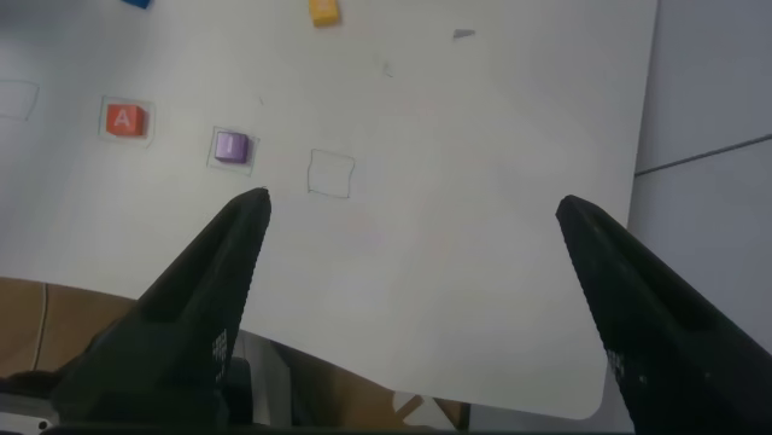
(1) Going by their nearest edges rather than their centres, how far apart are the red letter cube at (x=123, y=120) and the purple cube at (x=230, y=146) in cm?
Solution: 7.9
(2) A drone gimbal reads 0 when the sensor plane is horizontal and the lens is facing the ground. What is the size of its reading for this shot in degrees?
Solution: 8
